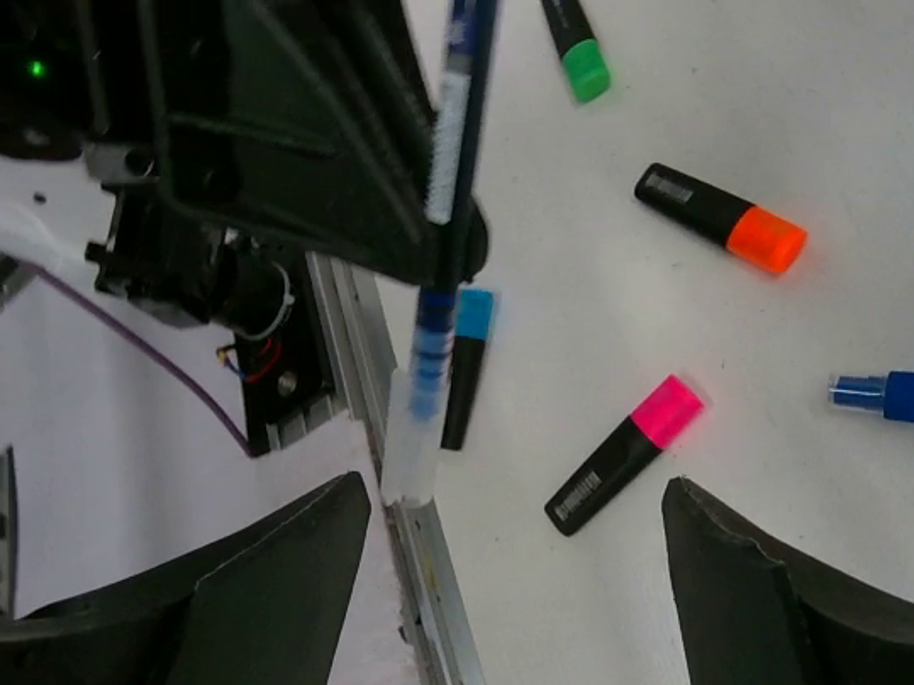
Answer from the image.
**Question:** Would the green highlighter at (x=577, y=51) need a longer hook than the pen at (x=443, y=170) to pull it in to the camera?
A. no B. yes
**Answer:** B.

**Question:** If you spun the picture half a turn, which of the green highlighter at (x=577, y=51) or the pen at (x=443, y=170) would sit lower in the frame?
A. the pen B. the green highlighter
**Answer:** B.

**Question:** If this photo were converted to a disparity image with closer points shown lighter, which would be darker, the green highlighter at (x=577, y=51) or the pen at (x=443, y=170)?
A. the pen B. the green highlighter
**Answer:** B.

